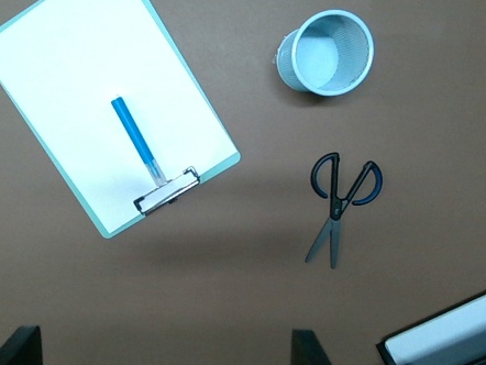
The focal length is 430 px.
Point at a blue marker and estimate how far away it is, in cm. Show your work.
Pixel: (119, 103)
Edges: (116, 99), (162, 185)
Span in pixels = √((162 - 116)² + (185 - 99)²) = 98 px
Physical span ≈ 12.9 cm
Depth = focal length × physical span / span in pixels = 430 × 12.9 / 98 = 56.6 cm
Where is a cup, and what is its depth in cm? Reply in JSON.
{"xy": [323, 57], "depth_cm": 54.3}
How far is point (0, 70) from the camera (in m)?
0.55
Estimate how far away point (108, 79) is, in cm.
55.6
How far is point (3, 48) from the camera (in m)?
0.55
